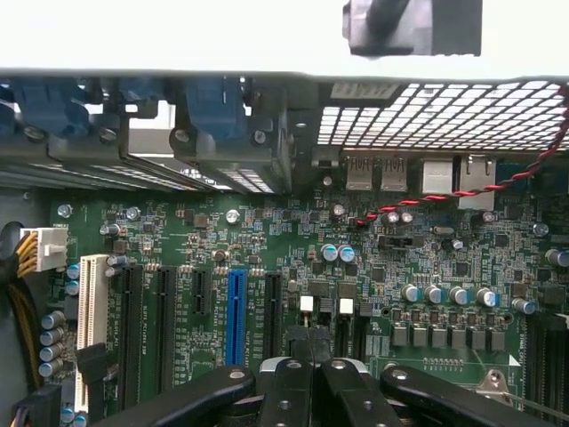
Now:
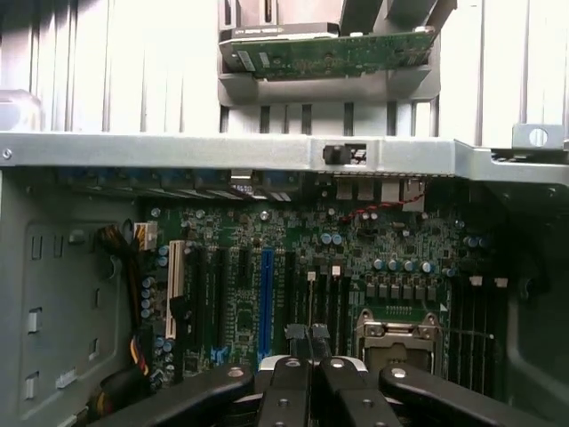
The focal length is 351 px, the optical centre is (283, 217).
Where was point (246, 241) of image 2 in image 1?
[205, 256]
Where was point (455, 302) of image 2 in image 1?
[536, 351]
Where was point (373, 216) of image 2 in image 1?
[406, 217]
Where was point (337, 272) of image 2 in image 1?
[348, 309]
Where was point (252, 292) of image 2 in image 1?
[215, 335]
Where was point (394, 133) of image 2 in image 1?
hidden
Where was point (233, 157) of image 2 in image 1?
[51, 35]
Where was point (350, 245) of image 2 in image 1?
[367, 263]
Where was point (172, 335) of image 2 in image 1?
[84, 407]
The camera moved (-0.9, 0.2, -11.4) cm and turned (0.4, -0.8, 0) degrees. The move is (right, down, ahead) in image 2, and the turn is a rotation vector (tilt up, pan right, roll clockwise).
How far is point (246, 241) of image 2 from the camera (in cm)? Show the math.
Match in image 1: (205, 256)
Lens distortion: small
Without the rotation = (205, 256) rotated by (-0.4, 0.8, 0) degrees = (210, 258)
Disparity in x = 210 - 246 = -36 px
Pixels from centre = 210 - 283 = -73 px
Depth = (focal length · move right - pixels from centre · move ahead) / disparity = (351 · (-0.9) - (-73) · (-11.4)) / (-36) = (-315.9 - 832.2) / (-36) = -1148.1 / (-36) = 31.9 cm
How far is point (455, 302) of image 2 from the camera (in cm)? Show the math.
Match in image 1: (536, 351)
Lens distortion: small
Without the rotation = (536, 351) rotated by (-0.4, 0.8, 0) degrees = (544, 355)
Disparity in x = 544 - 455 = 89 px
Pixels from centre = 544 - 283 = 261 px
Depth = (focal length · move right - pixels from centre · move ahead) / disparity = (351 · (-0.9) - 261 · (-11.4)) / 89 = (-315.9 - (-2975.4)) / 89 = 2659.5 / 89 = 29.9 cm
